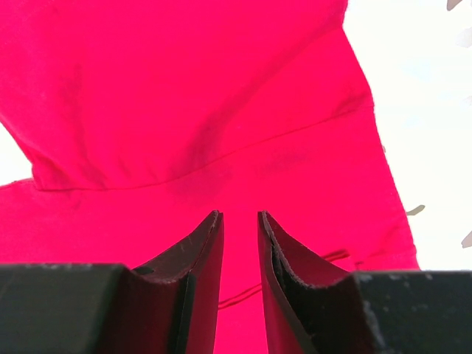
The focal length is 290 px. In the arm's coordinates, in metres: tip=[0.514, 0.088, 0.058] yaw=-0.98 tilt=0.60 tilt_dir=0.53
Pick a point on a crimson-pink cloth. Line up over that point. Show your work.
Crimson-pink cloth: at (155, 113)
Spot straight below the gripper: (237, 191)
Error right in the picture ≈ -0.048 m
Error up in the picture ≈ 0.049 m
Picture right, in the arm's axes = (cos(yaw), sin(yaw)) = (cos(-0.98), sin(-0.98)) = (0.557, -0.830)
Picture up, in the arm's axes = (-sin(yaw), cos(yaw)) = (0.830, 0.557)
Move = error right * picture right + error up * picture up = -0.048 * (0.557, -0.830) + 0.049 * (0.830, 0.557) = (0.014, 0.067) m
Goal = tip + move = (0.514, 0.088) + (0.014, 0.067) = (0.528, 0.155) m
Length of the move = sqrt(0.014^2 + 0.067^2) = 0.068 m
Lined up before moving (within 0.02 m)? 0.068 >= 0.02, so no
